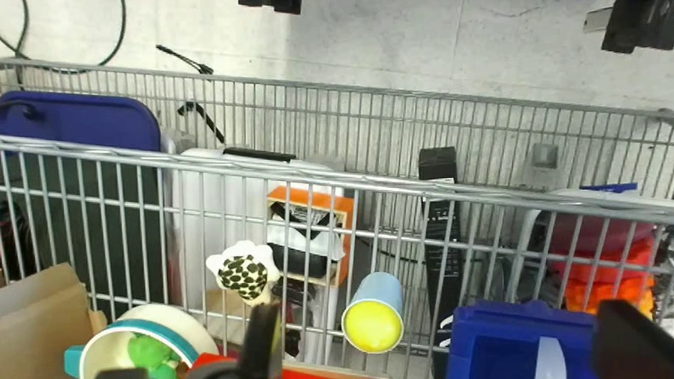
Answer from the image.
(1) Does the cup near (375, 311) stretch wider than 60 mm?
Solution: No.
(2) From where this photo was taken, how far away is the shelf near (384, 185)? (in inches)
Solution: ~19.1 in.
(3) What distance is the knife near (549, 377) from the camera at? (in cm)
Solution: ~49.1 cm.
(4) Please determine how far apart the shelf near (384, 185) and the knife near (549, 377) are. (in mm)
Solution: ~217 mm.
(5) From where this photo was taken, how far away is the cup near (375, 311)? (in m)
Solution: ~0.439 m.
